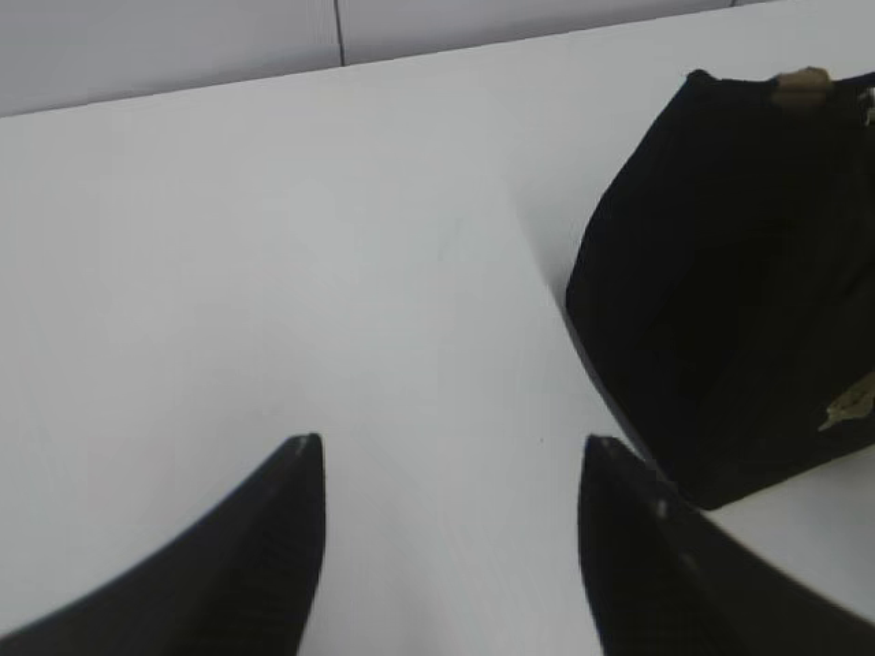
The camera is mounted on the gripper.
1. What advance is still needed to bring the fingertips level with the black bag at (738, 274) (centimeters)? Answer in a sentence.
In the gripper's forward direction, the gap from the tips to the black bag at (738, 274) measures 14.0 cm.
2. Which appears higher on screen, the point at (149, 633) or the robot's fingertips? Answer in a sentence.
In the photo, the robot's fingertips appear higher than the point at (149, 633).
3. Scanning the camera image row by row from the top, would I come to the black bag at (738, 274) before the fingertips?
Yes.
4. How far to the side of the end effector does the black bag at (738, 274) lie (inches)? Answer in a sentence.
The left/right gap between the gripper fingers and the black bag at (738, 274) measures 4.3 in right.
